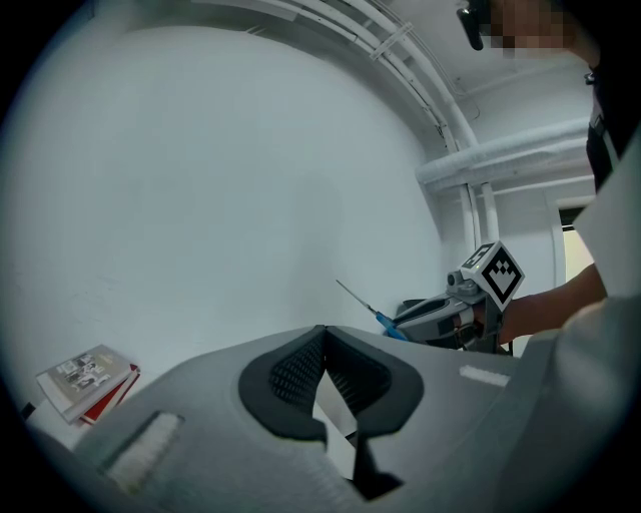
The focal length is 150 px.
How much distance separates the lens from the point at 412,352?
2.37 inches

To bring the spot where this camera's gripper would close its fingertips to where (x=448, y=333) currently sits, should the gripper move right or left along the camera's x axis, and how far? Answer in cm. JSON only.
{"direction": "right", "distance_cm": 15.8}

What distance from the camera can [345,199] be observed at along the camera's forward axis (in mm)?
652

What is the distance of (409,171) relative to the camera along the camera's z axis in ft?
3.332

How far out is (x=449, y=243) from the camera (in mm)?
1261

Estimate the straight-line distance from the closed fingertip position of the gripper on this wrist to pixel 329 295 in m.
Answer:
0.495

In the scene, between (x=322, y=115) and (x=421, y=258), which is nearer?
(x=322, y=115)

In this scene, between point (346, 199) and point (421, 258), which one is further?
point (421, 258)

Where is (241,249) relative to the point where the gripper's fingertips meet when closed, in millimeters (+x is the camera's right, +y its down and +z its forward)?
(-256, -68, 328)

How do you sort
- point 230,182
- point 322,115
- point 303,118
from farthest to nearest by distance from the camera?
1. point 322,115
2. point 303,118
3. point 230,182

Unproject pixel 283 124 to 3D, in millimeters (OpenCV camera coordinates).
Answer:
(-159, -545, 509)

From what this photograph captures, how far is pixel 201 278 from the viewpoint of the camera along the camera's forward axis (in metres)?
0.374

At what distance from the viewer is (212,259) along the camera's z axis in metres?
0.393

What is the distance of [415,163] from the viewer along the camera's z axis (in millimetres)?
1098

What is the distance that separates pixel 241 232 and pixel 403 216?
0.926 metres

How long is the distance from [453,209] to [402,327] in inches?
67.40

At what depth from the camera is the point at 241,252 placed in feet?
1.436

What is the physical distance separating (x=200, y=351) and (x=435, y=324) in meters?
0.598

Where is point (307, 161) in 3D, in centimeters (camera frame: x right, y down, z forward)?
(-5.7, -38.2, 56.4)

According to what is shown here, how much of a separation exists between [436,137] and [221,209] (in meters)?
2.160

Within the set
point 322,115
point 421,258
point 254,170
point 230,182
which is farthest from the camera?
point 421,258

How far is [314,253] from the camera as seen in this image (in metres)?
0.567

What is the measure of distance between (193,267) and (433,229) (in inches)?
63.98

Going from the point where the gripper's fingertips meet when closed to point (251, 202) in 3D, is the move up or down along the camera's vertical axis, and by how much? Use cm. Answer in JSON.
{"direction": "up", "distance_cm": 22.3}

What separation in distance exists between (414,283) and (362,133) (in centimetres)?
102.9

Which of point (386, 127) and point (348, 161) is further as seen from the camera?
point (386, 127)

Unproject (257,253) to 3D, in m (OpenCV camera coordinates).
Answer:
(-0.205, -0.002, 0.463)
